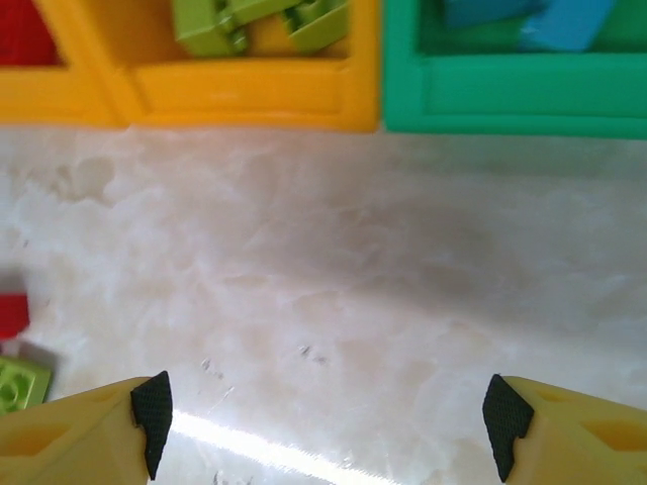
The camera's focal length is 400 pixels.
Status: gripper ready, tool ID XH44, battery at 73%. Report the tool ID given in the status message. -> The tool ID is XH44.
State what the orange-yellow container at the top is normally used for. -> It is normally used for storing and sorting small items.
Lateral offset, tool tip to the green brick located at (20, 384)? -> left by 16.1 centimetres
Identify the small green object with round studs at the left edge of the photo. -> It is a green toy building brick.
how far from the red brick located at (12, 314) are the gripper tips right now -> around 21.1 centimetres
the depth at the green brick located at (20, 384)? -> around 20.9 centimetres
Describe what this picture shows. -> A gripper's two yellow fingers with black tips reach over a pale marbled surface, with colourful bins of toy bricks at the top and a couple of loose bricks at the left.
